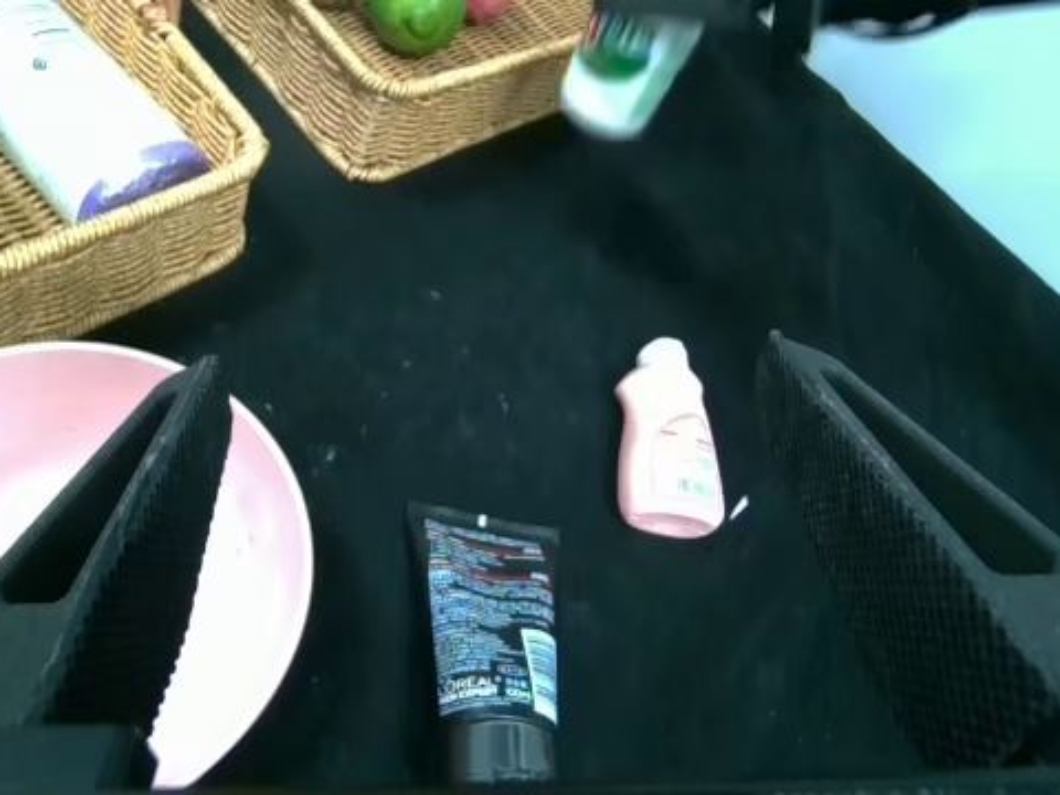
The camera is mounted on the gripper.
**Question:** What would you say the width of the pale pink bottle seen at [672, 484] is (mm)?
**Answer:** Around 46 mm

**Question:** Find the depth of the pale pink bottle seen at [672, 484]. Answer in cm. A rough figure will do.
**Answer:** Around 35 cm

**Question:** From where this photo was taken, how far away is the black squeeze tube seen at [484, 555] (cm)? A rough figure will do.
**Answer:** Around 32 cm

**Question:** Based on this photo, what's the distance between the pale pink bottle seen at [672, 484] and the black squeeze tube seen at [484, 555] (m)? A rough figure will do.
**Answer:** Around 0.11 m

